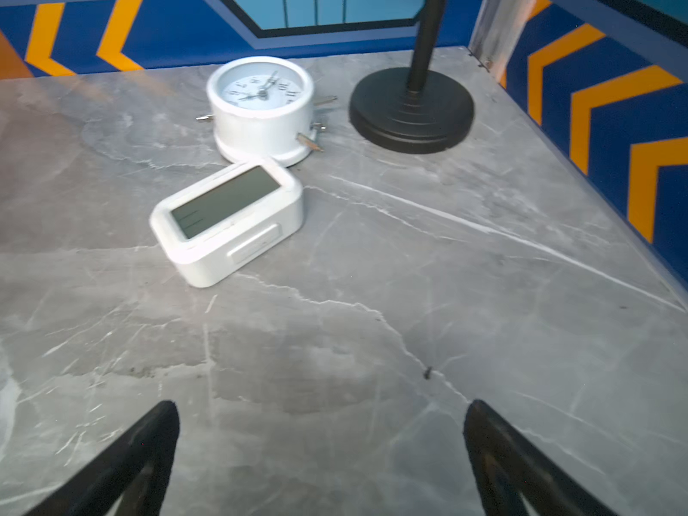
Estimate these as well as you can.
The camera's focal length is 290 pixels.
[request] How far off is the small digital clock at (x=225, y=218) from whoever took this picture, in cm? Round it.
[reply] Approximately 16 cm.
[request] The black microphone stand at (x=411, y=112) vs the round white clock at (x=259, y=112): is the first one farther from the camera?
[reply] yep
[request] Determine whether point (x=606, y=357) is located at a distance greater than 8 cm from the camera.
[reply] yep
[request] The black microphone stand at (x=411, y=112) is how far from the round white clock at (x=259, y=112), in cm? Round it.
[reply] Estimated: 13 cm.
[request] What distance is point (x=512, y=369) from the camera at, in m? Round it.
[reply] It's 0.16 m away.
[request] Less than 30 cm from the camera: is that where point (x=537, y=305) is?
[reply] yep
